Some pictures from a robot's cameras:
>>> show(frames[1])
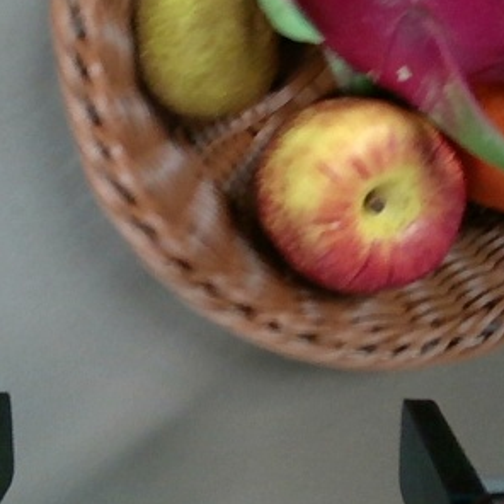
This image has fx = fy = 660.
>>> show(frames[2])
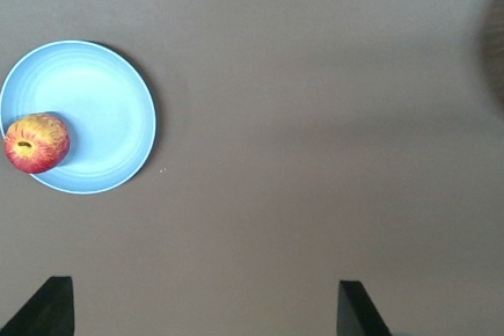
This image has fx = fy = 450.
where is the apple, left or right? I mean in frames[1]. Right.
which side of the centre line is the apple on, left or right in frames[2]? Left.
